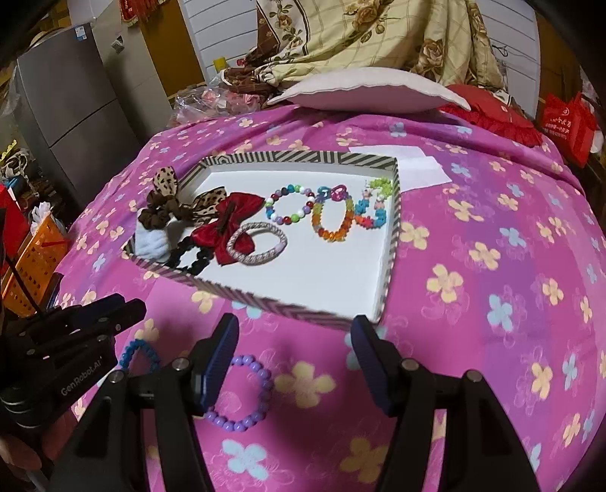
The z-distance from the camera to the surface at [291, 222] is 272mm.
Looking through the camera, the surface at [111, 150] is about 980mm away.
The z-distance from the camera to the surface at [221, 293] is 216mm.
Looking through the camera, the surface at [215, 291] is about 218mm away.
